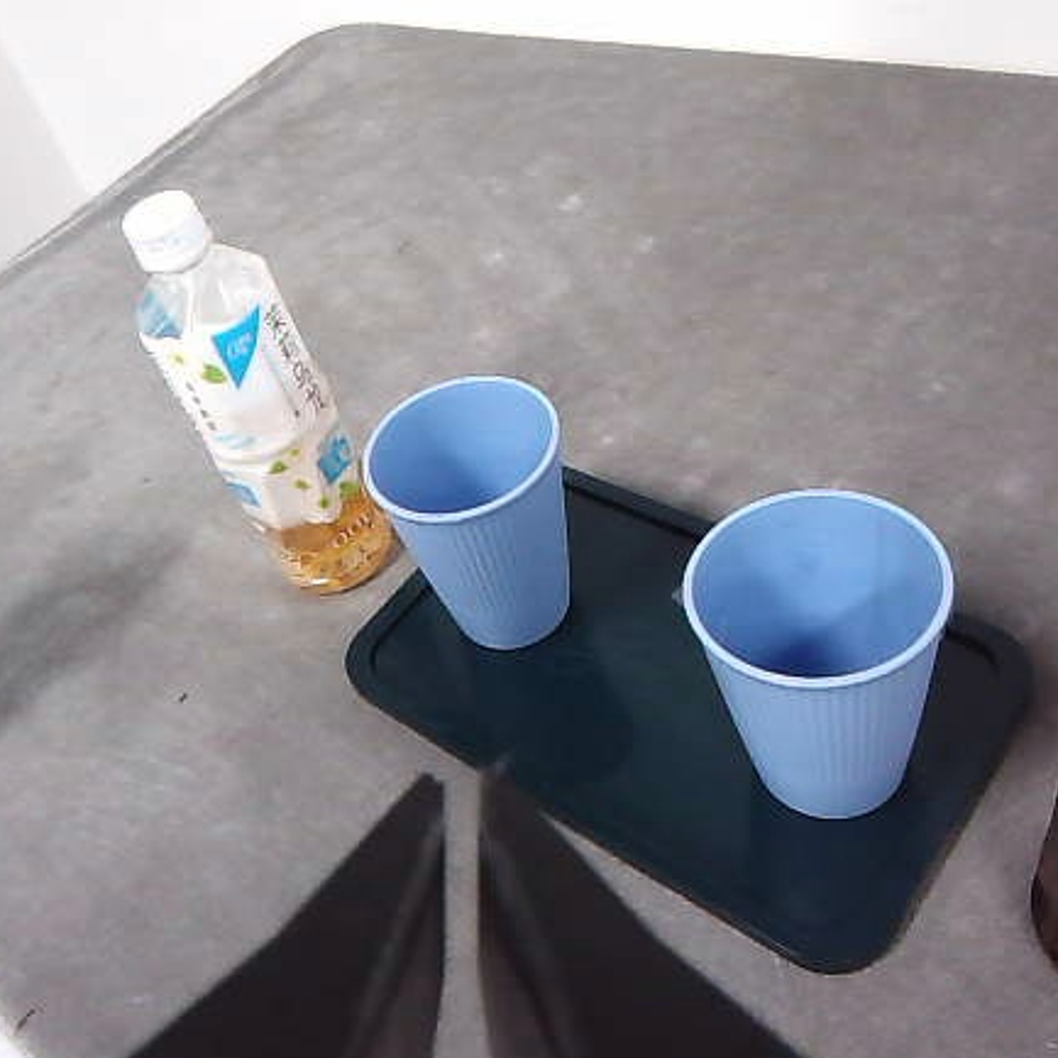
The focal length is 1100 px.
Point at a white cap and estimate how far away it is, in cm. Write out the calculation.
Pixel: (169, 235)
Edge pixels: (149, 195), (185, 268)
Span in pixels = sqrt((185 - 149)**2 + (268 - 195)**2) = 81 px
Actual span ~ 3.1 cm
Distance from the camera = focal length * actual span / span in pixels = 1100 * 3.1 / 81 = 42.1 cm
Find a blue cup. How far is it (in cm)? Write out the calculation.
Pixel: (467, 450)
Edge pixels: (456, 380), (475, 641)
Span in pixels = sqrt((475 - 456)**2 + (641 - 380)**2) = 262 px
Actual span ~ 11.7 cm
Distance from the camera = focal length * actual span / span in pixels = 1100 * 11.7 / 262 = 49.1 cm
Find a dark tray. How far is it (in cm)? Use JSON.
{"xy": [602, 717], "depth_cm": 46.5}
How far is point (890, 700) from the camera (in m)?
0.347
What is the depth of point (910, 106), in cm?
69.9
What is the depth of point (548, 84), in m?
0.836
